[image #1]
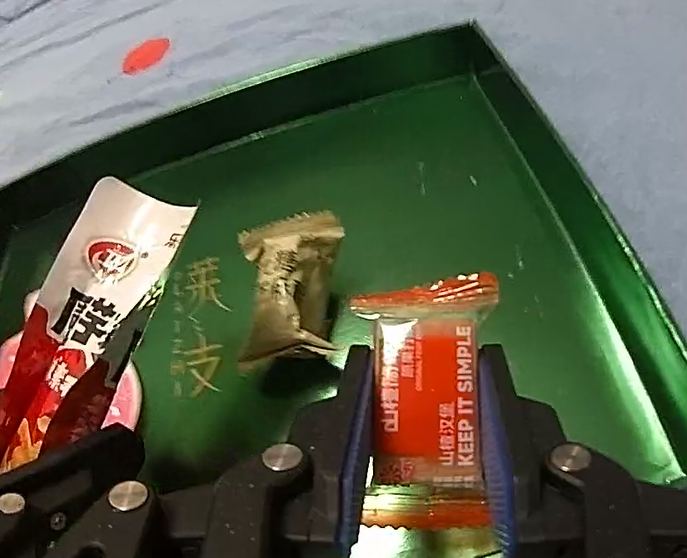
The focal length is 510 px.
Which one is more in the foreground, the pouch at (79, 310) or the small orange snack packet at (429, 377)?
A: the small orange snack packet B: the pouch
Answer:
A
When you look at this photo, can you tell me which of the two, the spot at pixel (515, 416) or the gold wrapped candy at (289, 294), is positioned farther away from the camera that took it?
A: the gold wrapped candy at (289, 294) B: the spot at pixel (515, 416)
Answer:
A
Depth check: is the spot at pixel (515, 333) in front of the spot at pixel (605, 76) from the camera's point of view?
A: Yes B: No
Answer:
A
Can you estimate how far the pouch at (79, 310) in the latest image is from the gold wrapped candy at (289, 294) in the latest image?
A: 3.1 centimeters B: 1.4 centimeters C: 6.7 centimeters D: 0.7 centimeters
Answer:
C
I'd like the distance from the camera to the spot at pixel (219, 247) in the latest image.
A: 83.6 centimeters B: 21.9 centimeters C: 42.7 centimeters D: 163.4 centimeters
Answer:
B
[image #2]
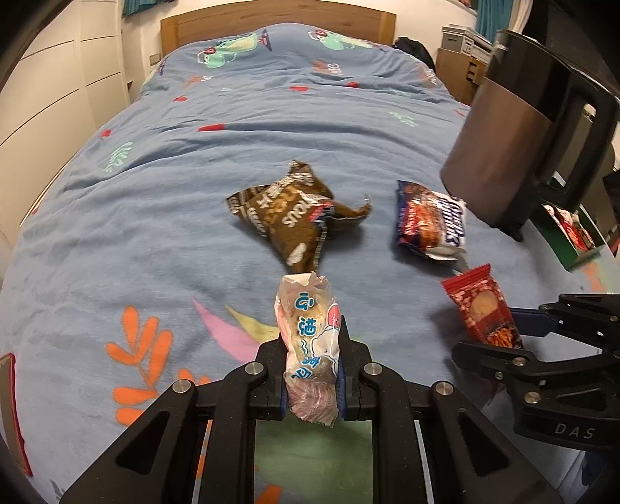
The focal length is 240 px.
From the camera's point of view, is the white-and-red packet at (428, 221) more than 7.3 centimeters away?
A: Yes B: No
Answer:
A
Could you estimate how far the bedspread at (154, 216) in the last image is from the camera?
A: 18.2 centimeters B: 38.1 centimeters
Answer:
A
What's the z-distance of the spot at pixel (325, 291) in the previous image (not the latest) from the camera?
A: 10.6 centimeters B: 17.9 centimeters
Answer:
B
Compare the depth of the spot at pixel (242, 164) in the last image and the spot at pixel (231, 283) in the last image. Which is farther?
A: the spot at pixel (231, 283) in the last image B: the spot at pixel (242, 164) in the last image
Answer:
B
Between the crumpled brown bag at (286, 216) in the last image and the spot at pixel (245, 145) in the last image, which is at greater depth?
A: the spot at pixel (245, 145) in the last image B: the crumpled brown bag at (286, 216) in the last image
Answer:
A
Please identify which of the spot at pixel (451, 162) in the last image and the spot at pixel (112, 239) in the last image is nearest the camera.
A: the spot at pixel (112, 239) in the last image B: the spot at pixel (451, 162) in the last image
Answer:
A
